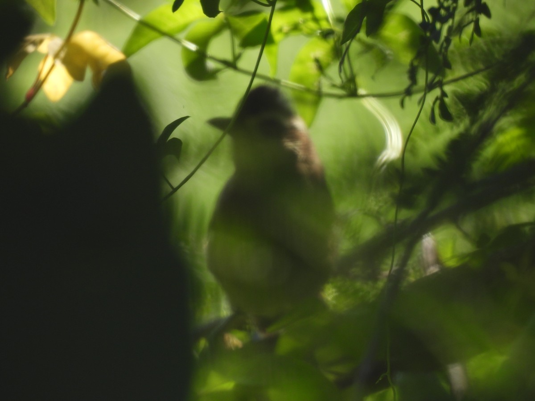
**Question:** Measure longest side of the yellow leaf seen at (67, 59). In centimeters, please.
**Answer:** 5.0 centimeters.

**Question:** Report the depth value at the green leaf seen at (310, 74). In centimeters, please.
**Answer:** 35.2 centimeters.

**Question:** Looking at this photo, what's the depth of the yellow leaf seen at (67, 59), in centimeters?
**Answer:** 31.0 centimeters.

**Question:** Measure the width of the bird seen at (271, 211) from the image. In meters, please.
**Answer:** 0.064 meters.

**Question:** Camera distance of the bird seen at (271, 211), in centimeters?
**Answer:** 36.6 centimeters.

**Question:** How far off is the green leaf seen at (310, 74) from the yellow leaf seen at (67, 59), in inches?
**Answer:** 4.5 inches.

